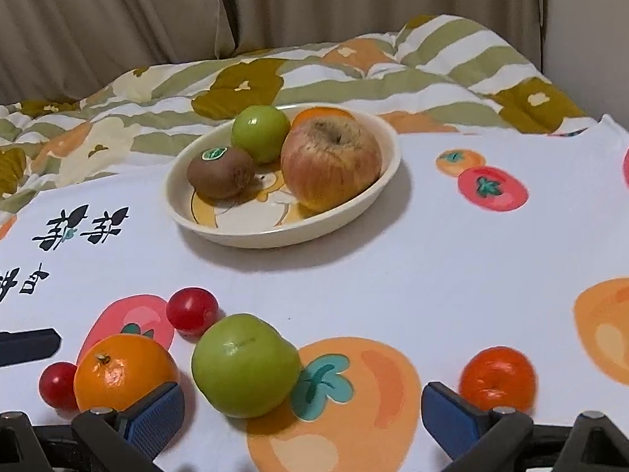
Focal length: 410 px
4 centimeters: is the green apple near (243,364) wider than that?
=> Yes.
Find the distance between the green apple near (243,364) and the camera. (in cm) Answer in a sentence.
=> The green apple near (243,364) has a depth from the camera of 18.9 centimeters.
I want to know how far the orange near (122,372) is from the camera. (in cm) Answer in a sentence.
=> Along the camera's viewing axis, the orange near (122,372) is 19.3 centimeters out.
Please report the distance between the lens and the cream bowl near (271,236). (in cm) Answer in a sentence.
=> In this image, the depth of the cream bowl near (271,236) is roughly 26.6 centimeters.
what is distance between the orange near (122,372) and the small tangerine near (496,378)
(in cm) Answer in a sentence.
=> The estimated distance from the small tangerine near (496,378) to the orange near (122,372) is 18.2 centimeters.
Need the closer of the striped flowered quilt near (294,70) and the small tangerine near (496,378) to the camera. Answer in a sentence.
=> Out of the striped flowered quilt near (294,70) and the small tangerine near (496,378), closest to the camera is the small tangerine.
